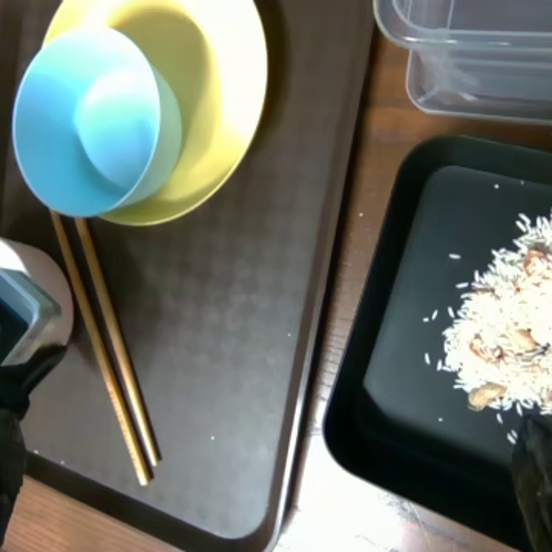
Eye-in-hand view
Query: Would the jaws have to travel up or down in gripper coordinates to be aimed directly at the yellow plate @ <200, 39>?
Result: For pointing at the yellow plate @ <200, 39>, the required vertical shift in the gripper frame is up.
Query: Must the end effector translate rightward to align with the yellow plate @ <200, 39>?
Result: No
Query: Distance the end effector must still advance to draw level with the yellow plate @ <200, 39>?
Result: Along the tool axis, the yellow plate @ <200, 39> sits beyond the tool tip by 29.1 centimeters.
